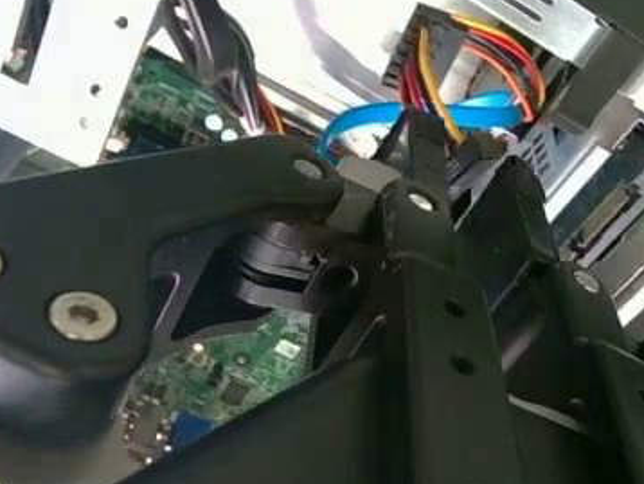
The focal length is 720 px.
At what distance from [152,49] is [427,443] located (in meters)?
0.307

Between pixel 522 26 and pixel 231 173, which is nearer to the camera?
pixel 231 173

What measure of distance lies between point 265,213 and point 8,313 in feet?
0.141

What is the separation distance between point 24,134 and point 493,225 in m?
0.122

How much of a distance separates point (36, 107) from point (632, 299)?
0.563 ft

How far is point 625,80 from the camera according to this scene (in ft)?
0.492

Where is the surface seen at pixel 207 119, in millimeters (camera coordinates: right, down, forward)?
(-53, -57, 341)

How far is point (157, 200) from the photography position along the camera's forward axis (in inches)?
3.75

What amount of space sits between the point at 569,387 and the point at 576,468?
0.019 meters

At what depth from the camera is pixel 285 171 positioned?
0.115 m

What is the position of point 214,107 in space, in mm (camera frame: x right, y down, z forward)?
(-49, -64, 342)

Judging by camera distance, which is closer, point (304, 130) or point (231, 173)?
point (231, 173)

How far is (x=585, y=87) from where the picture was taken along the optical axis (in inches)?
6.01

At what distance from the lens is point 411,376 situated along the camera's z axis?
0.079m

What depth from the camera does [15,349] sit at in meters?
0.069

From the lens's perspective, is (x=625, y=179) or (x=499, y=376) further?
(x=625, y=179)

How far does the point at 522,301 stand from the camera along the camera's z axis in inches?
4.99

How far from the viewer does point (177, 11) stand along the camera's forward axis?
0.704 ft

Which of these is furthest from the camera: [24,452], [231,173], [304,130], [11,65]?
[304,130]

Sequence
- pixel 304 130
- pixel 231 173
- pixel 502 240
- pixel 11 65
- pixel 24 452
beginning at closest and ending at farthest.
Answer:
pixel 24 452 < pixel 231 173 < pixel 502 240 < pixel 11 65 < pixel 304 130

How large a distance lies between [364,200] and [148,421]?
15.62 inches

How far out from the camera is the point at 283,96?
1.150 feet

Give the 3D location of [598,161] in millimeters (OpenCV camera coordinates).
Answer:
(75, -22, 186)
